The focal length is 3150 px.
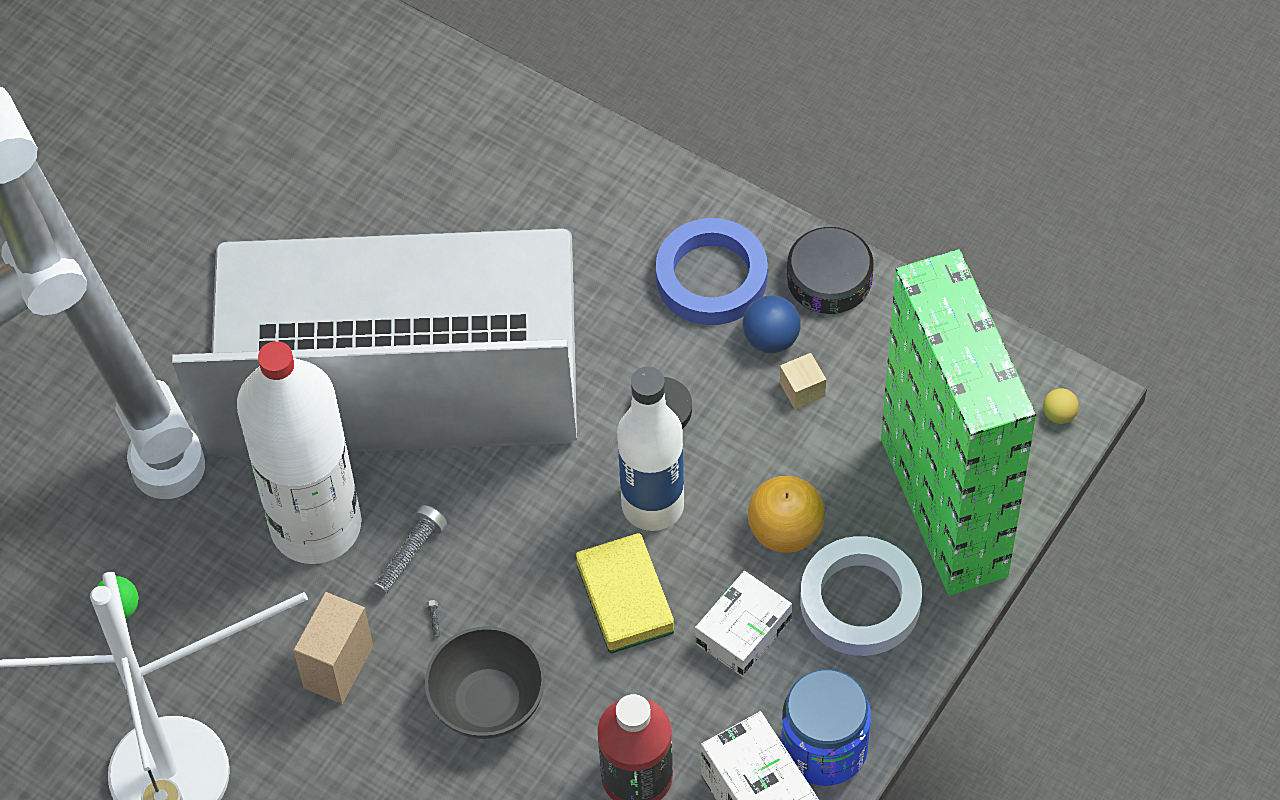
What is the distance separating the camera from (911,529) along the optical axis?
2993mm

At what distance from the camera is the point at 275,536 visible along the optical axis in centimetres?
297.4

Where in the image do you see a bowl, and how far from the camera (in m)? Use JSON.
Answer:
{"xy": [484, 682], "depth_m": 2.919}

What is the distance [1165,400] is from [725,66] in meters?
0.73

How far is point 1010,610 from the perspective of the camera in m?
3.66

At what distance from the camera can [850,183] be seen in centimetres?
396.2

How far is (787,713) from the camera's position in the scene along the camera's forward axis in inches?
110.23

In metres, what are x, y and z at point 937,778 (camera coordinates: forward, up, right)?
(3.555, -0.427, 0.336)

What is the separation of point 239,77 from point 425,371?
550mm

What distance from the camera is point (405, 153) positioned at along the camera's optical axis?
3224 millimetres

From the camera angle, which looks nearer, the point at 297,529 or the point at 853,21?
the point at 297,529

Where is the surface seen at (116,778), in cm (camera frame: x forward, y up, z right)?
(286.9, -34.4, -47.6)

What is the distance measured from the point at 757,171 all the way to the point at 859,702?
1299mm

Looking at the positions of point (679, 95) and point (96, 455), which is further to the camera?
point (679, 95)

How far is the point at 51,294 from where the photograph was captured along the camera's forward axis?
8.727 feet

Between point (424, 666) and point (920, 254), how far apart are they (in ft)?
3.92

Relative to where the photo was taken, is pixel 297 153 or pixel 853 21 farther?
pixel 853 21

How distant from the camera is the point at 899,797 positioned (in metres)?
3.54
